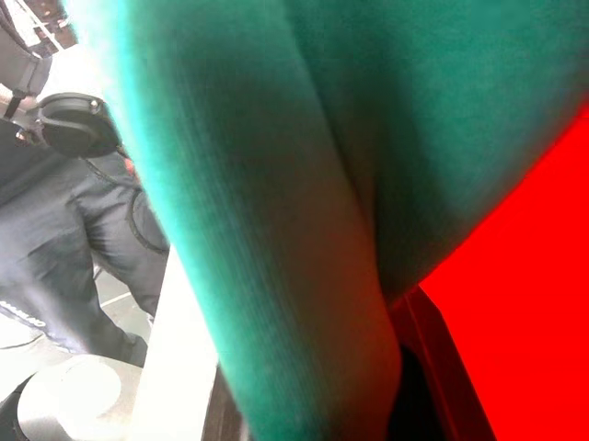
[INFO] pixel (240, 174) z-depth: 4.9 cm.
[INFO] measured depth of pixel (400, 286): 6.3 cm.
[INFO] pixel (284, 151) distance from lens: 5.1 cm.
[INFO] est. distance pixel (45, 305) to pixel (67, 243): 12.6 cm.
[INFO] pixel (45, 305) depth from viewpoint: 66.8 cm.
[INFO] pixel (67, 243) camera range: 65.7 cm.
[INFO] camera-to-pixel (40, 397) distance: 28.7 cm.
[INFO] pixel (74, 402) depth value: 29.4 cm.
